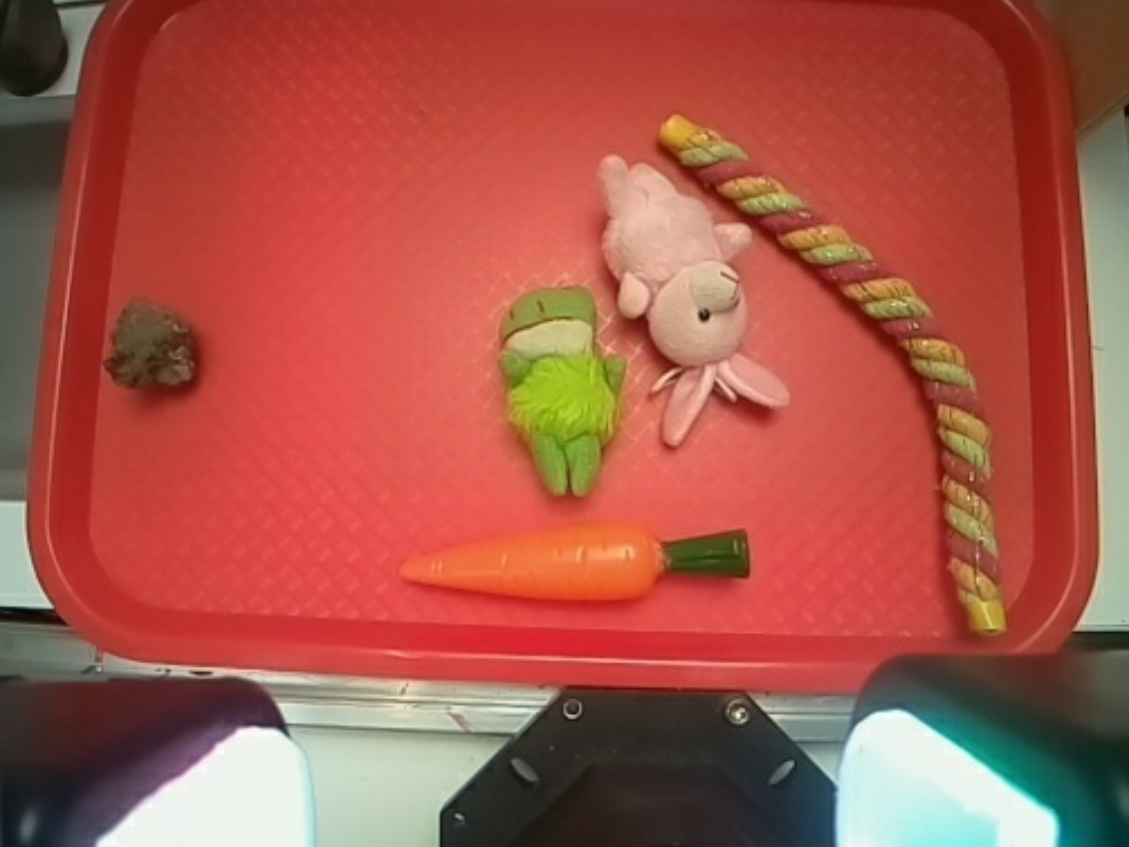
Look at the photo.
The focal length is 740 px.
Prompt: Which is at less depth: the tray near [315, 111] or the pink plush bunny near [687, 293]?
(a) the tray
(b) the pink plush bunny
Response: b

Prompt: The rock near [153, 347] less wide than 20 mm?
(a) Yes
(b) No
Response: b

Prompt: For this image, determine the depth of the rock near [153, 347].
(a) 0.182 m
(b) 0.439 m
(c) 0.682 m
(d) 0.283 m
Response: d

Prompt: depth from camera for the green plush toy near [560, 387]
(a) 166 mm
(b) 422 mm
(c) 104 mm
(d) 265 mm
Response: d

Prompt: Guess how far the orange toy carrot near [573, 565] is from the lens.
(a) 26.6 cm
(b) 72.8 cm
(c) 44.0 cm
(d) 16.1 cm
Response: a

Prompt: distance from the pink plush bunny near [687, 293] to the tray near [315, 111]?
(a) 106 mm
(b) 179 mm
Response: b

